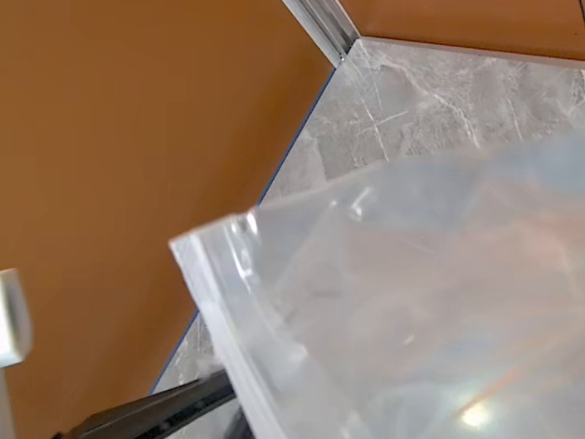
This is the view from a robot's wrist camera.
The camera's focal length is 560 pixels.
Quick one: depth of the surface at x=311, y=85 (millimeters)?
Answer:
Around 743 mm.
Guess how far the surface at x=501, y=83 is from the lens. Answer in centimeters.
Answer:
About 55.3 cm from the camera.
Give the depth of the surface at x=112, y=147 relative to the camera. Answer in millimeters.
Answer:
Maybe 600 mm.
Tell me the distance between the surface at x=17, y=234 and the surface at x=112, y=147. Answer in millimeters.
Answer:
Approximately 115 mm.
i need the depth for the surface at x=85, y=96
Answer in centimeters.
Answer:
Somewhere near 57.0 cm.
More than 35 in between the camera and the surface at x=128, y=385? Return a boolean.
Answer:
False
